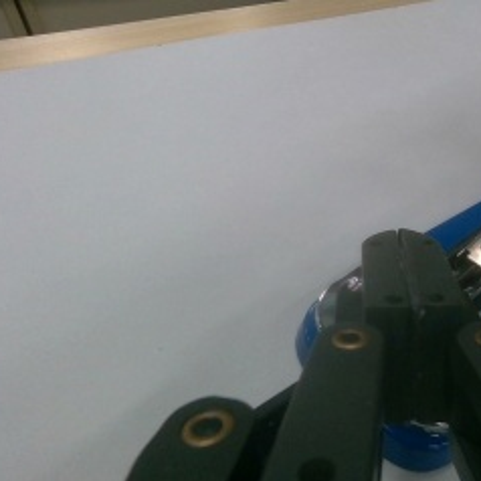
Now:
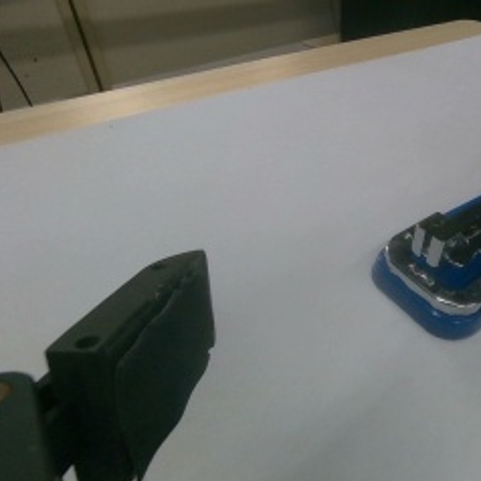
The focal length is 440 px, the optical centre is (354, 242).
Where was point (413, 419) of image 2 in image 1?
out of view
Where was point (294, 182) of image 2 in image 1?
[198, 184]
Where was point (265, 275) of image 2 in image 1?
[122, 347]
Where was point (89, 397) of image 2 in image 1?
on the gripper
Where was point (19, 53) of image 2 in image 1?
out of view
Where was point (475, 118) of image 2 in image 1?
[460, 95]
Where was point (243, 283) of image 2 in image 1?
[80, 364]
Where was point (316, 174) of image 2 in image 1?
[233, 171]
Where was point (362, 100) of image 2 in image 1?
[312, 67]
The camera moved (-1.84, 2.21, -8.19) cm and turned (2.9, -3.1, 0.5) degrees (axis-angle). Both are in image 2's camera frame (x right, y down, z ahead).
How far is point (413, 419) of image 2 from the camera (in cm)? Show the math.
Same point in image 1: out of view, so can't triangulate
Depth by eye ~ 16.4 cm
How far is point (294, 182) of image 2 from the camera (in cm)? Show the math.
Same point in image 1: (198, 184)
Lens distortion: small
Corrected for the turn = (198, 184) rotated by (-2.9, 3.1, -0.5) degrees = (225, 209)
Disparity in x = 225 - 294 = -69 px
Pixels from centre = 225 - 354 = -129 px
Depth = (focal length * move right - pixels from centre * move ahead) / disparity = (440 * (-1.84) - (-129) * (-8.19)) / (-69) = (-809.6 - 1056.51) / (-69) = -1866.11 / (-69) = 27.0 cm
